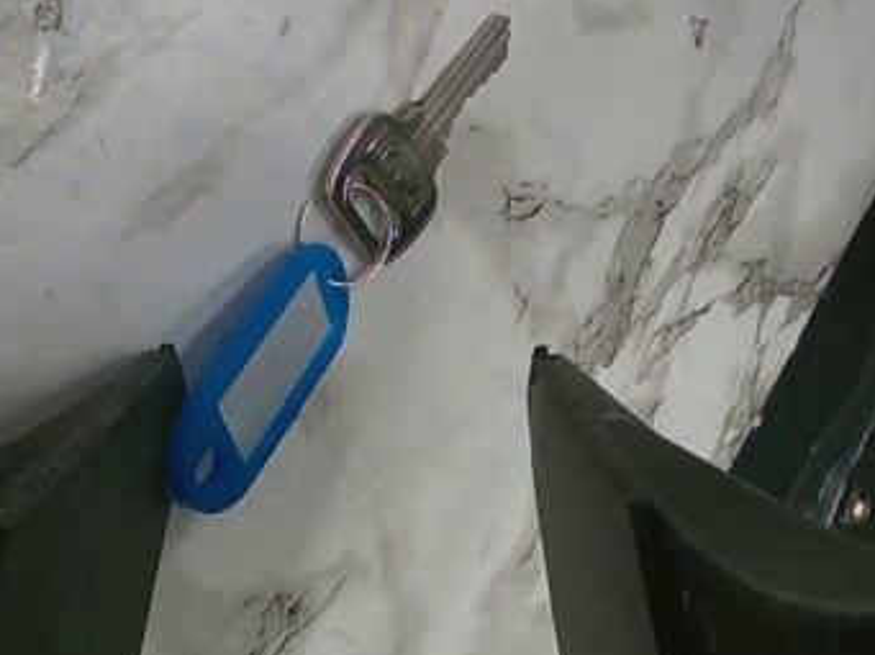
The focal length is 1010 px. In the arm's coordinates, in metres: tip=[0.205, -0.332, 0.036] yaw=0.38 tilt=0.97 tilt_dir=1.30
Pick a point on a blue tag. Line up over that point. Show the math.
Blue tag: at (252, 389)
Spot straight below the gripper: (274, 355)
Offset right in the picture ≈ -0.004 m
Offset up in the picture ≈ -0.005 m
Picture right, in the arm's axes = (cos(yaw), sin(yaw)) = (cos(0.38), sin(0.38)) = (0.929, 0.371)
Picture up, in the arm's axes = (-sin(yaw), cos(yaw)) = (-0.371, 0.929)
Move = offset right × picture right + offset up × picture up = -0.004 × (0.929, 0.371) + (-0.005) × (-0.371, 0.929) = (-0.002, -0.006) m
Target = tip + move = (0.205, -0.332) + (-0.002, -0.006) = (0.203, -0.338) m
Length of the move = √((-0.002)² + (-0.006)²) = 0.006 m
Lined up already (within 0.02 m)? 0.006 < 0.02, so yes
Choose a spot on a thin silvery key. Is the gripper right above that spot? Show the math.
Thin silvery key: at (391, 152)
Spot straight below the gripper: (274, 355)
Offset right in the picture ≈ 0.026 m
Offset up in the picture ≈ 0.032 m
Picture right, in the arm's axes = (cos(yaw), sin(yaw)) = (cos(0.38), sin(0.38)) = (0.929, 0.371)
Picture up, in the arm's axes = (-sin(yaw), cos(yaw)) = (-0.371, 0.929)
Move = offset right × picture right + offset up × picture up = 0.026 × (0.929, 0.371) + 0.032 × (-0.371, 0.929) = (0.012, 0.039) m
Target = tip + move = (0.205, -0.332) + (0.012, 0.039) = (0.217, -0.293) m
Length of the move = √(0.012² + 0.039²) = 0.041 m
Lined up (within 0.02 m)? 0.041 ≥ 0.02, so no
